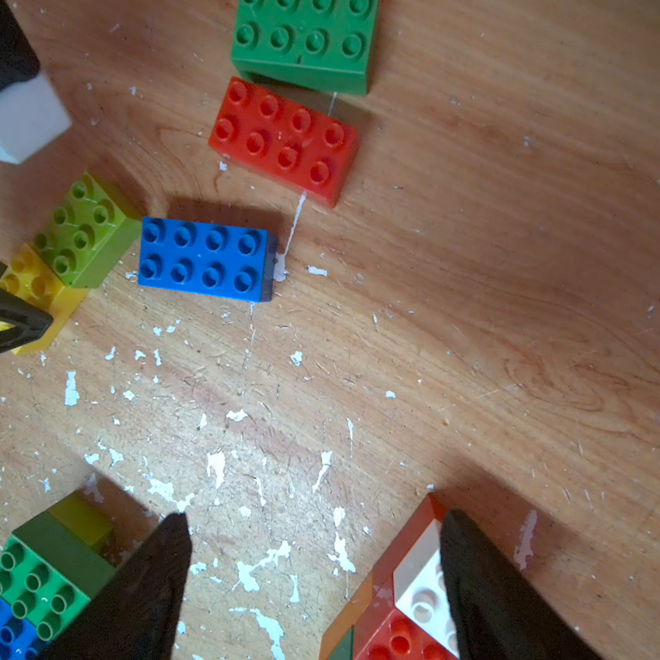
In the camera's frame, what displacement brings the yellow brick @ (28, 279) to where the green brick @ (300, 41) is? Give left/right, up/down and forward/back. I need it in inches.
Answer:
right 5.7; up 3.8; back 1.2
The camera is staying still. Which way should the blue brick @ (208, 258) move so it's centred from side to side in the photo?
Answer:
right
With the blue brick @ (208, 258) as the fixed target, is the green brick @ (300, 41) moved down or up in the image?
Answer:
down
